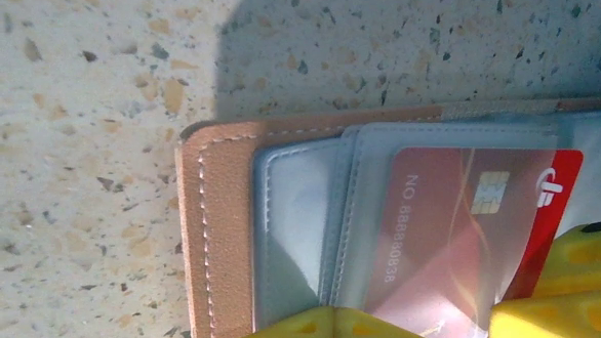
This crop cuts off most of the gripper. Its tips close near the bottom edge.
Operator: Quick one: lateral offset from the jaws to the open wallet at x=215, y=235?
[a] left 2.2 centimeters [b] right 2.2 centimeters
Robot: [a]
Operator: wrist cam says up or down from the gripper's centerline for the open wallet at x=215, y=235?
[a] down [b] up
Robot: [b]
